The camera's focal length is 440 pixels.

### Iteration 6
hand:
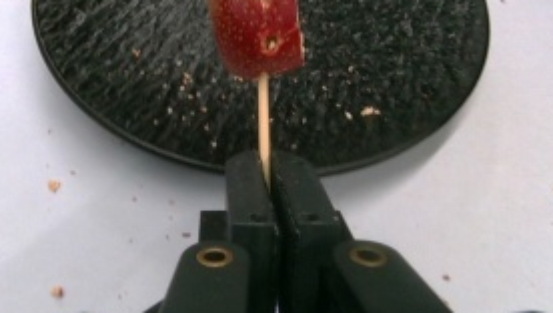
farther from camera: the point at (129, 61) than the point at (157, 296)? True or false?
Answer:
true

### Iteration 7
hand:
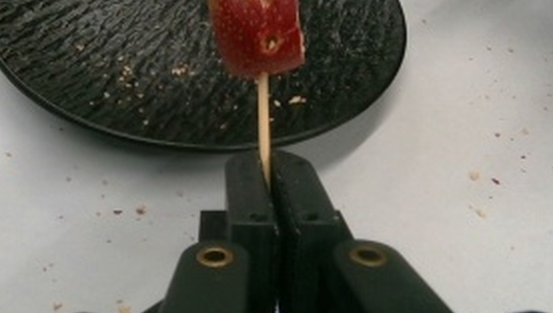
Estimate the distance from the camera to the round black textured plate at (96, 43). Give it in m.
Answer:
0.197 m
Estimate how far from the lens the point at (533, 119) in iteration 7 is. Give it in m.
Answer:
0.237 m
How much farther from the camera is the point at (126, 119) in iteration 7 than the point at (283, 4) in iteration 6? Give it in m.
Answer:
0.075 m

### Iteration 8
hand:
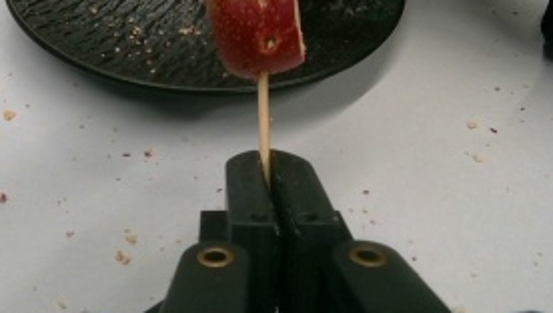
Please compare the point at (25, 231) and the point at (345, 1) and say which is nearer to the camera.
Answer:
the point at (25, 231)

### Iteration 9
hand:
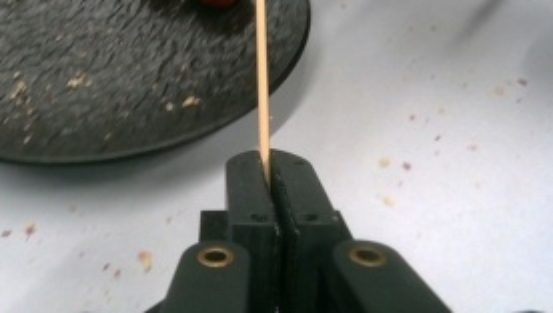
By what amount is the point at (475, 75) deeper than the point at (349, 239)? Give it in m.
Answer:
0.157 m
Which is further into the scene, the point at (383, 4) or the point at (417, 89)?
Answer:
the point at (383, 4)
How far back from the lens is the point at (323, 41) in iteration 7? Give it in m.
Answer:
0.226 m
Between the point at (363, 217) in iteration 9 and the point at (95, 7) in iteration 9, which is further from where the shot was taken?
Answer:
the point at (95, 7) in iteration 9
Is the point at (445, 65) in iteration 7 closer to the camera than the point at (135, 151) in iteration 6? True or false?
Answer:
false
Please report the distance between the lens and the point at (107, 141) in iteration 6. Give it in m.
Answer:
0.176 m
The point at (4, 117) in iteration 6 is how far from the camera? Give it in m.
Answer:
0.175 m
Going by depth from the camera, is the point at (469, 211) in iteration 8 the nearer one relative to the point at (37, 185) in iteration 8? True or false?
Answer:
false
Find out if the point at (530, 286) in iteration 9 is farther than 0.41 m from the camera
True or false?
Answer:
false
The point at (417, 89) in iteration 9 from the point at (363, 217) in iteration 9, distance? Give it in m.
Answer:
0.083 m
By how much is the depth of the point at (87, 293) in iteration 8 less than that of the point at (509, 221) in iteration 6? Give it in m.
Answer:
0.048 m
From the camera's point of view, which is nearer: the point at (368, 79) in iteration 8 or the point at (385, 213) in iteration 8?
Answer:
the point at (385, 213) in iteration 8
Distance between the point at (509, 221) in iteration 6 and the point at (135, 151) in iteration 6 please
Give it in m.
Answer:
0.154 m
